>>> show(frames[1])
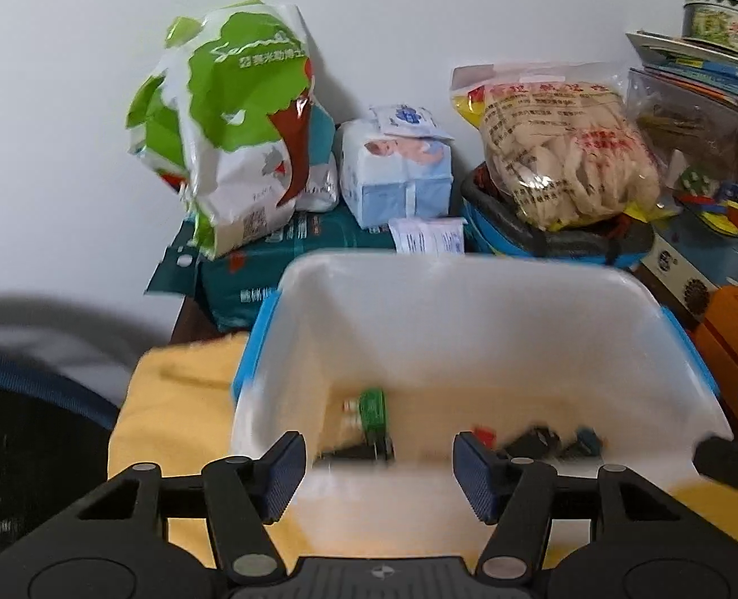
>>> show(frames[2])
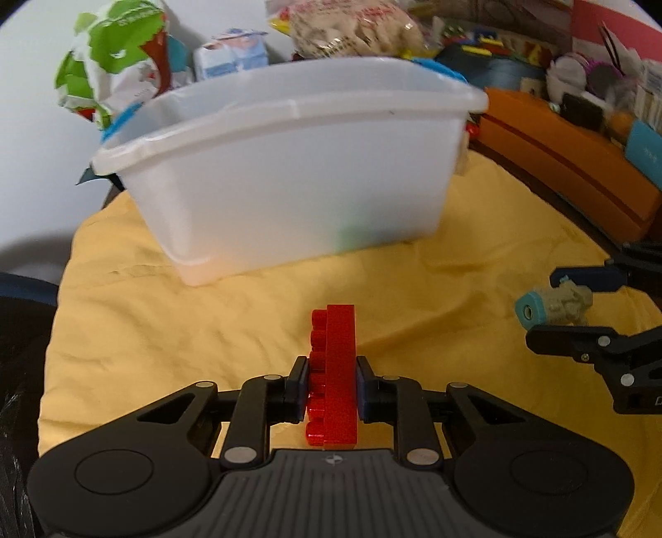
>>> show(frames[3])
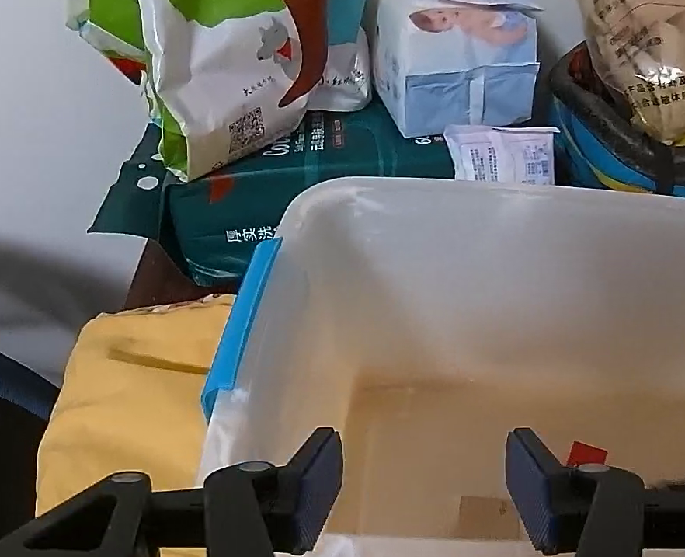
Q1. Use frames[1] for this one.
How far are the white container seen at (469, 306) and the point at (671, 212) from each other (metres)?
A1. 0.337 m.

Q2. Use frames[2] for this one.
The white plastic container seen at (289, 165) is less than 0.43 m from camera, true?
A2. Yes.

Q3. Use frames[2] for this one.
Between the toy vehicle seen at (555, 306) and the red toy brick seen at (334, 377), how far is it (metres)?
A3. 0.120 m.

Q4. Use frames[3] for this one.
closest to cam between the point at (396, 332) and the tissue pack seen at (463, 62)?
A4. The point at (396, 332).

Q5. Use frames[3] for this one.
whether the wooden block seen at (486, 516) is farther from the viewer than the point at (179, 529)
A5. Yes.

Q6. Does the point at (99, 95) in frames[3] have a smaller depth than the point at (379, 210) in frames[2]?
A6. No.

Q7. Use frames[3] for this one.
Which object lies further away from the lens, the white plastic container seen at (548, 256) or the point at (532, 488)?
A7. The white plastic container seen at (548, 256).

